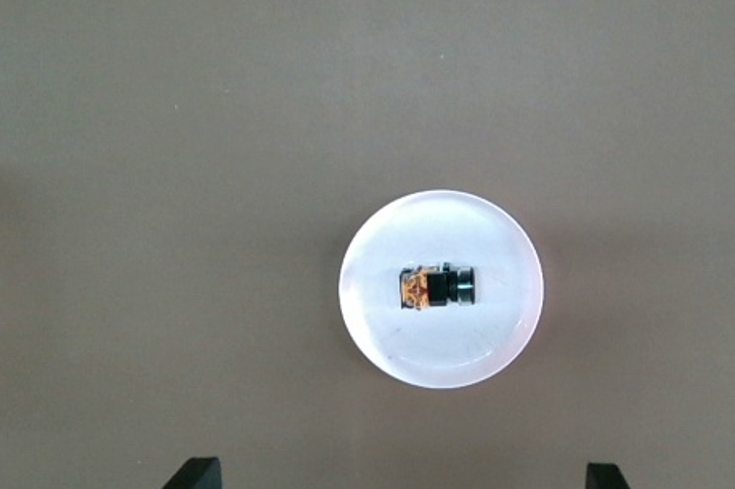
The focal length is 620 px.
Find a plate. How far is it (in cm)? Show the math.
Location: (437, 347)
Opposite edges: (339, 290), (543, 290)
Size in the image = 543 − 339 = 204 px
Actual size ≈ 18.7 cm
Distance from the camera = focal length × actual size / size in the image = 620 × 18.7 / 204 = 56.8 cm
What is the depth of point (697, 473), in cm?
61.0
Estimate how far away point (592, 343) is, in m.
0.589
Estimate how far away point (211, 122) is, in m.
0.559
